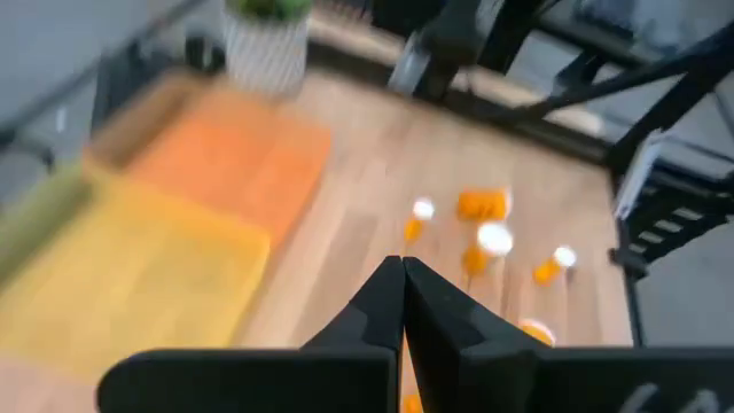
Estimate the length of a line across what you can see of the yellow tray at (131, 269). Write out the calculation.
True span ≈ 19.4 cm
Opposite edges: (88, 377), (151, 189)
Apparent span = √((151 - 88)² + (377 - 189)²) = 198 px
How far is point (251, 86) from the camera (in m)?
0.609
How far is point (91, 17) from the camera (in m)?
1.956
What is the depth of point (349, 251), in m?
0.486
